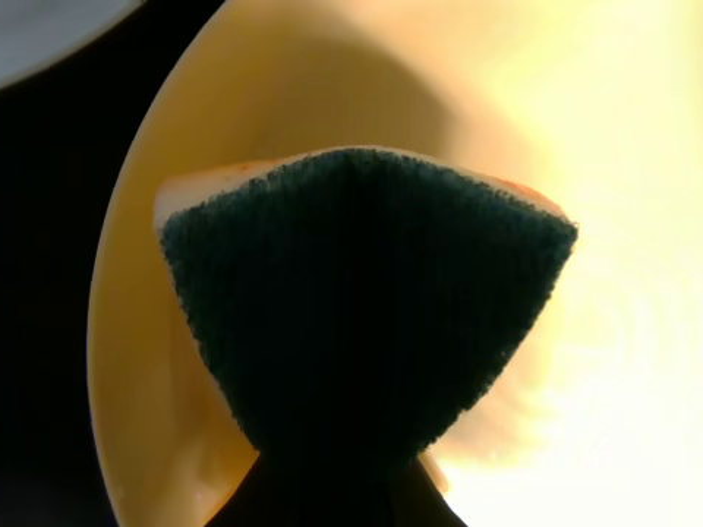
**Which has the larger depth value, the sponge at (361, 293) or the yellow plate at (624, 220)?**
yellow plate

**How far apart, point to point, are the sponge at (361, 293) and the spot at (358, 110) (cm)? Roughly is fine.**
5

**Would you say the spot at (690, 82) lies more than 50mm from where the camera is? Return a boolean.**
True

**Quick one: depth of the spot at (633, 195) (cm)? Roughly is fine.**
11

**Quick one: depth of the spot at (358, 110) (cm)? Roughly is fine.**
10

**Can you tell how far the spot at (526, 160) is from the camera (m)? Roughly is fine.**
0.11

